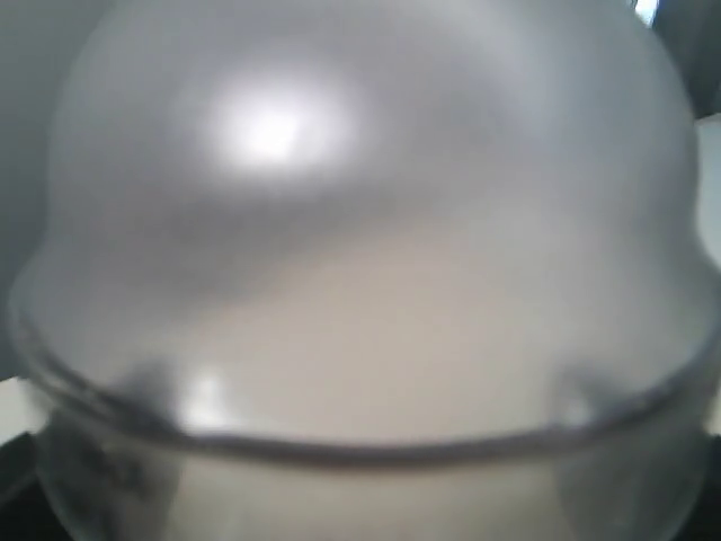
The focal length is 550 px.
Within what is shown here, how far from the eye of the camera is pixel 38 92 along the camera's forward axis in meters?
0.69

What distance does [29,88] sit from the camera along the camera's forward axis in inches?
26.66

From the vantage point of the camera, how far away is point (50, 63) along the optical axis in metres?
0.68
